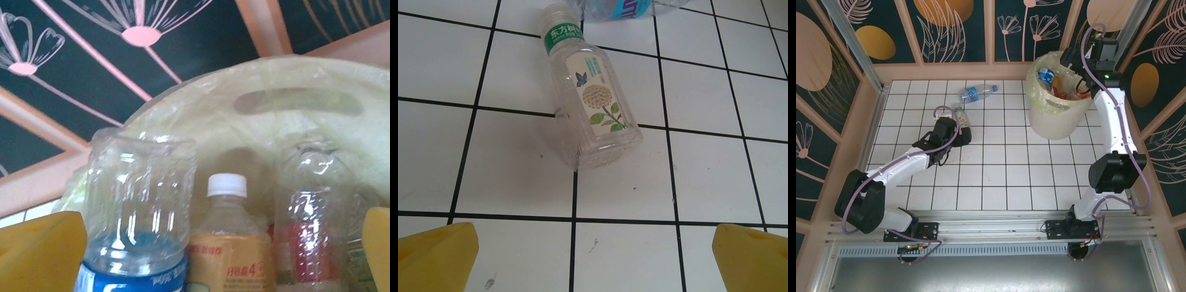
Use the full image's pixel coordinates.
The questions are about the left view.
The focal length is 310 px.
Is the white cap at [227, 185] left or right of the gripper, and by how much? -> right 0.005 metres
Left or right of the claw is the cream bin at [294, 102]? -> right
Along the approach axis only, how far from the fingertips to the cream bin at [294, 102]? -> around 0.134 metres
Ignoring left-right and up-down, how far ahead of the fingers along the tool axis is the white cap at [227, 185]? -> around 0.109 metres
